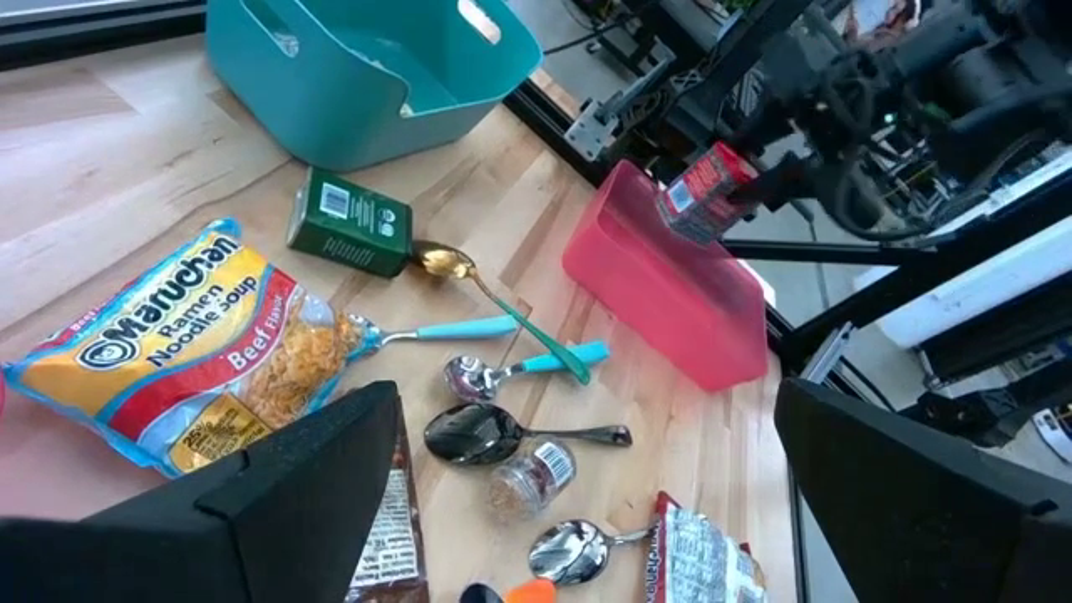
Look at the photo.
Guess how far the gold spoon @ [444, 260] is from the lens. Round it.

0.44 meters

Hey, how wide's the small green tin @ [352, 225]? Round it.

0.08 meters

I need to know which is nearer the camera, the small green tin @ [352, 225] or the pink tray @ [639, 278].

The small green tin

